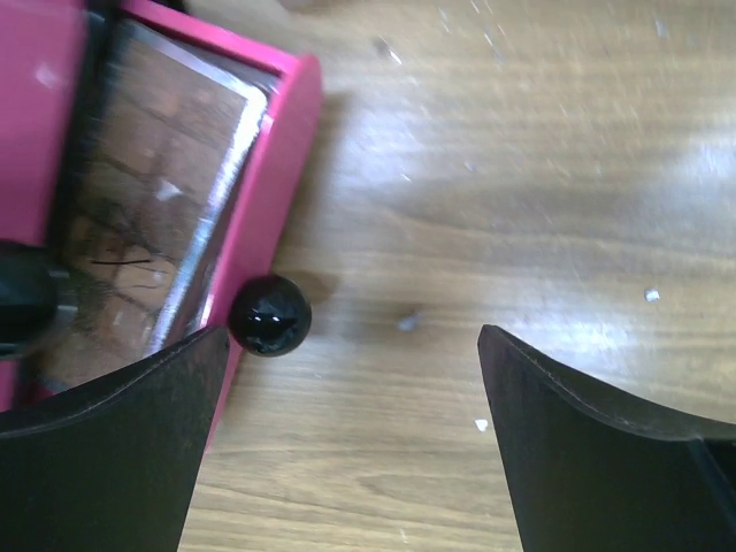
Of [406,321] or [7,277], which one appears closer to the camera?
[7,277]

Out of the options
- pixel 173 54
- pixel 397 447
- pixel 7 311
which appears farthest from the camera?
pixel 397 447

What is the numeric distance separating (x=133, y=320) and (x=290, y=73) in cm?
10.2

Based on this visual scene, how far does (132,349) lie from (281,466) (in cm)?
9.6

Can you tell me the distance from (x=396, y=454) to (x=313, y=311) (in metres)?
0.08

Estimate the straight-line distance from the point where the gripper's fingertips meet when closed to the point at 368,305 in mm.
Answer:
50

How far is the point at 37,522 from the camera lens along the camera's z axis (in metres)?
0.07

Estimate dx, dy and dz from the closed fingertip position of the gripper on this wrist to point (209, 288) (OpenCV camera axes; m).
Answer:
(-0.050, -0.016, 0.008)

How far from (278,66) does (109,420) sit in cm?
11.1

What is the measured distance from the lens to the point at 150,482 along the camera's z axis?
0.10m

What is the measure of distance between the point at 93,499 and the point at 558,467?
0.09 m

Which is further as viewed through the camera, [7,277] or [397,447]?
[397,447]

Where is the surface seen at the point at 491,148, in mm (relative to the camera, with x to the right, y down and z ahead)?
(49, -53, 181)

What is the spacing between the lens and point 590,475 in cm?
7.6

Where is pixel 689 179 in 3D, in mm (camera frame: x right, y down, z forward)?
(126, -40, 176)

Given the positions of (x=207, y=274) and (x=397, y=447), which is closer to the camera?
(x=207, y=274)

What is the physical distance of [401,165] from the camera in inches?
7.30

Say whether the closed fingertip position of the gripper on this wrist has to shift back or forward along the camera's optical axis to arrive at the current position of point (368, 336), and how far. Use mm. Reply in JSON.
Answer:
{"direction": "forward", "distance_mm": 52}

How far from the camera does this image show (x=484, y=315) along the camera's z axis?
19.5 centimetres

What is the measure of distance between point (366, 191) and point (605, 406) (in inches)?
5.16

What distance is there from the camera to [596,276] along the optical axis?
18.7cm

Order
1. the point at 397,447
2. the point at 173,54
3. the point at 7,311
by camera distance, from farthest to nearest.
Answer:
the point at 397,447, the point at 173,54, the point at 7,311

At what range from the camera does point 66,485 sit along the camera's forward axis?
0.239ft

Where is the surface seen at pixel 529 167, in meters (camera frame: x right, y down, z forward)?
(0.064, -0.046, 0.181)

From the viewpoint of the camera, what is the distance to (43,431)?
0.07 m

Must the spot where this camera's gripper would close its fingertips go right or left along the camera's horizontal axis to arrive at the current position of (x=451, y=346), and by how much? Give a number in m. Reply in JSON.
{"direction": "right", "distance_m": 0.042}

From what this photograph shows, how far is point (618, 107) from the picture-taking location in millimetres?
174
